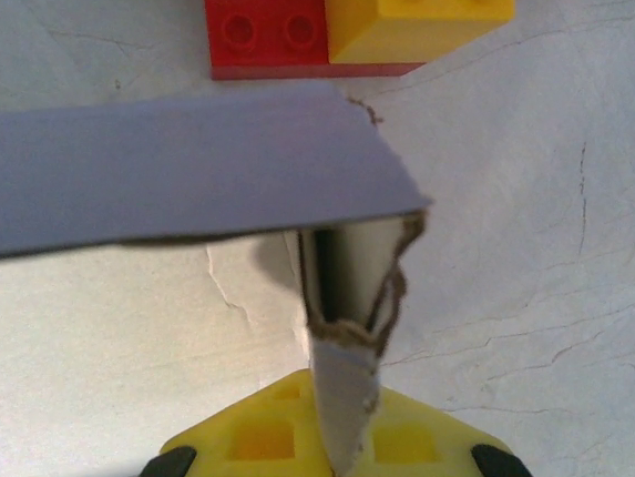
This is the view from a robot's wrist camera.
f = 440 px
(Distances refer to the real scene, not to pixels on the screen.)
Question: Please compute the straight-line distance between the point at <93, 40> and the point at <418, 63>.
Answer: 9.4 cm

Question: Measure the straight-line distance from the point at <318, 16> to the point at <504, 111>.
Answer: 8.1 cm

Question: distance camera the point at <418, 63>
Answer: 12.9 cm

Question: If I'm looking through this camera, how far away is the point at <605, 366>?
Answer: 18.9 cm

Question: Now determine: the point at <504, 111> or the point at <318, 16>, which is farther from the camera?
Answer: the point at <504, 111>

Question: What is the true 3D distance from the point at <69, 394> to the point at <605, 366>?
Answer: 21.2 cm

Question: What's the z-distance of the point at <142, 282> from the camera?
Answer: 13.7 cm

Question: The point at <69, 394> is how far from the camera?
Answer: 13.6 cm

